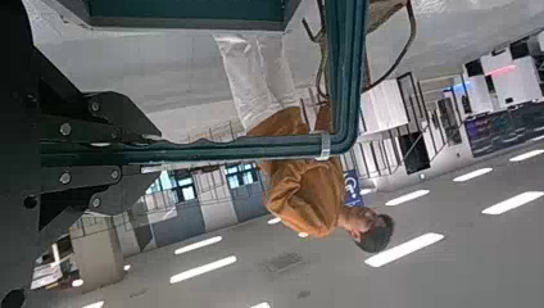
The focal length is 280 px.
How do point (x=498, y=230) and point (x=51, y=220) compare, which is closer to the camera?
A. point (x=498, y=230) B. point (x=51, y=220)
B. point (x=51, y=220)
Can you measure point (x=498, y=230) to the bar at (x=218, y=149)?
A. 4.5 m B. 8.8 m
A. 4.5 m
For the log: distance between point (x=525, y=78) and point (x=488, y=229)?
A. 2.9 m B. 4.6 m
A. 2.9 m
Say which is more distant from the camera: the bar at (x=218, y=149) or point (x=525, y=286).
A. the bar at (x=218, y=149) B. point (x=525, y=286)
B. point (x=525, y=286)
Find the depth of point (x=488, y=229).
A. 14.4 m B. 7.2 m C. 1.8 m D. 3.6 m
D. 3.6 m
Point (x=55, y=123) or point (x=525, y=78): which one is nearer the camera?
A. point (x=55, y=123) B. point (x=525, y=78)
A. point (x=55, y=123)
